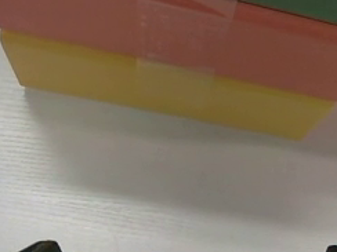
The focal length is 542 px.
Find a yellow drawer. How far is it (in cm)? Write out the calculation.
Pixel: (163, 89)
Endpoints: (7, 57), (319, 121)
Size in pixels = sqrt((319 - 7)^2 + (121 - 57)^2) = 318 px
True size ≈ 19.5 cm
Distance from the camera = focal length * true size / size in pixels = 542 * 19.5 / 318 = 33.2 cm
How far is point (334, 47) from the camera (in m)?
0.258
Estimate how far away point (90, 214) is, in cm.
35.2
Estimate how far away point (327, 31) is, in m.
0.248
